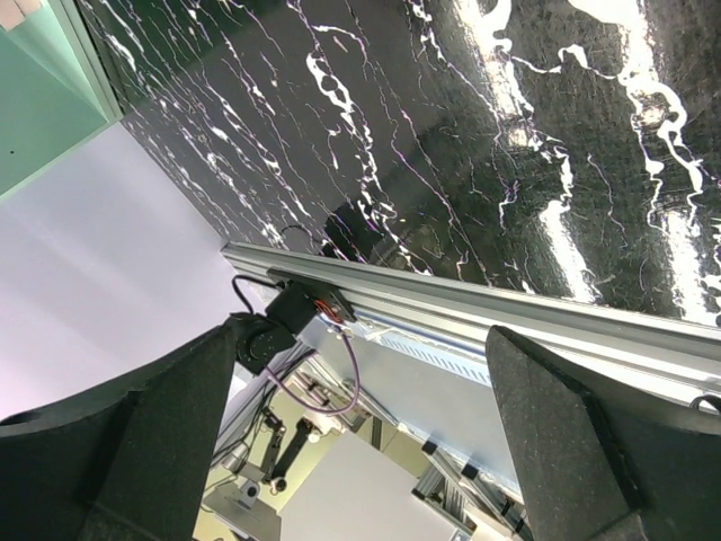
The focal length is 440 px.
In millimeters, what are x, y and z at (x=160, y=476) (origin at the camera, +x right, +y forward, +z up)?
(-45, 96, -44)

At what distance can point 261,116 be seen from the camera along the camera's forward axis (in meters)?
0.38

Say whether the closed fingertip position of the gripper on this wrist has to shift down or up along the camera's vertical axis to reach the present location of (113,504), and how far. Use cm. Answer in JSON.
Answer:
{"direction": "down", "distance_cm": 2.2}

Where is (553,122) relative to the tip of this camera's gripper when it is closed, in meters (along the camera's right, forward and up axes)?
(0.090, 0.055, 0.091)

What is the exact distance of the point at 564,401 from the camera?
0.09m

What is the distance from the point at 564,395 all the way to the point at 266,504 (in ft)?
4.30

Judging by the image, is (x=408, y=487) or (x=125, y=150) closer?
(x=125, y=150)

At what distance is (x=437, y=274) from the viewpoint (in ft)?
1.25

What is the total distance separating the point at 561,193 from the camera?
0.23m

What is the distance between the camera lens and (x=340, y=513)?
242.5 centimetres

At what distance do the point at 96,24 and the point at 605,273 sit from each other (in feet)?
1.78

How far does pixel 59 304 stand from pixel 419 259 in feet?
2.18

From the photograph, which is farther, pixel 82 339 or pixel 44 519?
pixel 82 339

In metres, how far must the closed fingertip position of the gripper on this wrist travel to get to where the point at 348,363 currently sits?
0.74

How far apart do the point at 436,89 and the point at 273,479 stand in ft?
5.04

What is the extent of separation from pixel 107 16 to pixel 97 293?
0.49 meters

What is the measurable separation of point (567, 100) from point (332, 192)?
23.4 cm

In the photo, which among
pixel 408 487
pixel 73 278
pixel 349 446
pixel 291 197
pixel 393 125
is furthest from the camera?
pixel 349 446

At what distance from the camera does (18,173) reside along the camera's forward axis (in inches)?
22.55

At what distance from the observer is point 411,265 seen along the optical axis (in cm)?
40.0

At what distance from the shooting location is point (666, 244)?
211 millimetres

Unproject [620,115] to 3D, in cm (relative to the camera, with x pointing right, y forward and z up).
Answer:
(10.6, 18.2, 6.6)

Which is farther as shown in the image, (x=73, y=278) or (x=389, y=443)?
(x=389, y=443)

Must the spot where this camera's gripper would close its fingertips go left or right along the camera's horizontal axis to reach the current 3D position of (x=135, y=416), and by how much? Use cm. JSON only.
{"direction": "left", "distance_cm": 4.3}

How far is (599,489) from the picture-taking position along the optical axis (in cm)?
7.7

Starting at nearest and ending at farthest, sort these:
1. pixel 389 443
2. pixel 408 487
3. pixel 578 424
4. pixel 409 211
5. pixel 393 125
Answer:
pixel 578 424, pixel 393 125, pixel 409 211, pixel 408 487, pixel 389 443

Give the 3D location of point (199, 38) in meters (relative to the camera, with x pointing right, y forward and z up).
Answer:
(-0.132, 0.350, 0.189)
